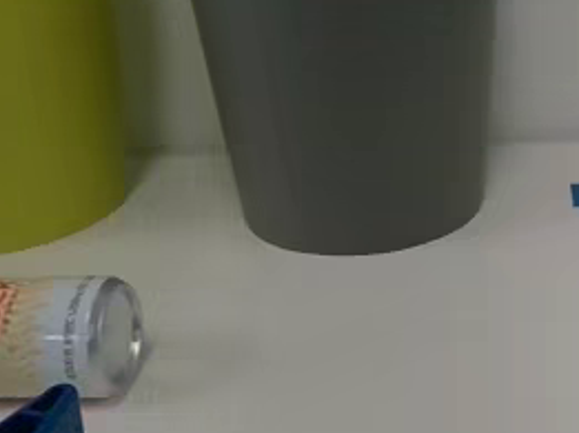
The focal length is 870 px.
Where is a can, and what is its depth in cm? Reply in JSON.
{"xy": [5, 338], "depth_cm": 36.1}
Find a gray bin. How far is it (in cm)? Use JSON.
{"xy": [347, 36], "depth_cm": 45.3}
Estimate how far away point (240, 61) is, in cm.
47.4
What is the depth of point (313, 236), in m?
0.505
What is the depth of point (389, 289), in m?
0.466
